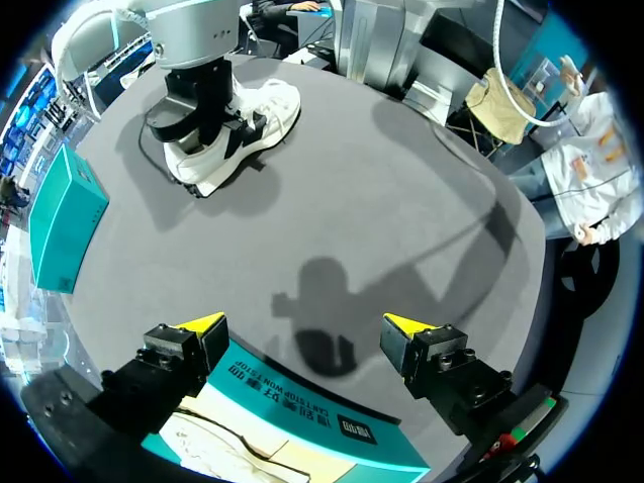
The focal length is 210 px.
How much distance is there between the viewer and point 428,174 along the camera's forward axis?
0.371 meters

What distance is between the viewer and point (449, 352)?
63 mm

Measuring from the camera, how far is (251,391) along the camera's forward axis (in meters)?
0.176

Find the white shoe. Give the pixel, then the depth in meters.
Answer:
[241, 125], 0.235 meters

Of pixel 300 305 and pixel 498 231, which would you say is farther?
pixel 498 231

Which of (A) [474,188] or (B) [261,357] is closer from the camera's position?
(B) [261,357]

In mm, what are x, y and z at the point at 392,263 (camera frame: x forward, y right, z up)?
(325, 112, -34)

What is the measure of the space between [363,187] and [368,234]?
0.085 metres

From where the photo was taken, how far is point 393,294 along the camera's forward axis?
1.024ft

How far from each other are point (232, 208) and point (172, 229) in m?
0.125

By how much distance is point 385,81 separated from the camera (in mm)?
666

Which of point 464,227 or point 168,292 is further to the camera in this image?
point 464,227

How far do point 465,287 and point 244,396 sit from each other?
1.246ft

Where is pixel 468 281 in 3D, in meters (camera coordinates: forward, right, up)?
(0.323, 0.271, -0.073)

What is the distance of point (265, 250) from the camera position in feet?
1.047

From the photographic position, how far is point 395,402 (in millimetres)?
265

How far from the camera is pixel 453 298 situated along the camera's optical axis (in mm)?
315

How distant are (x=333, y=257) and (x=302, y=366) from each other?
0.173 m
